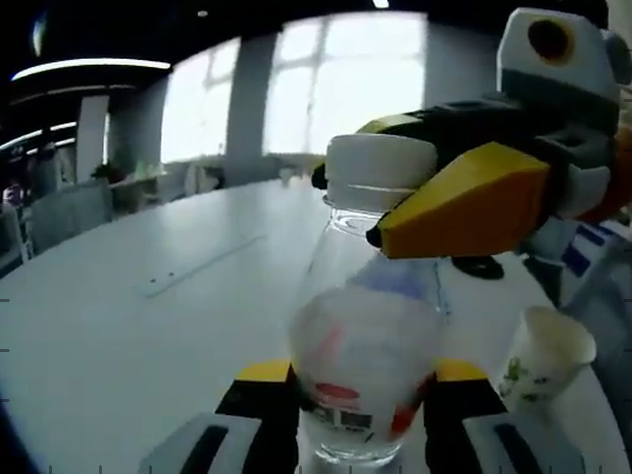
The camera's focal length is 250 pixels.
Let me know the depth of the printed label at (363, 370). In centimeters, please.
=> 6.7
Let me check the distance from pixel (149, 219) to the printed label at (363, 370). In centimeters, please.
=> 80.6
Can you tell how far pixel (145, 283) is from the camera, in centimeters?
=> 31.4
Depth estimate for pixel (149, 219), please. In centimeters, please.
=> 65.8
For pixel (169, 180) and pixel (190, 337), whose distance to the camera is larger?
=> pixel (169, 180)
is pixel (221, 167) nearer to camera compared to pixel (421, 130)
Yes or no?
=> no
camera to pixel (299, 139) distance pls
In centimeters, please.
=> 264.2
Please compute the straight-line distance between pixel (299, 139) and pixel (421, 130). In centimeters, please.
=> 276.8
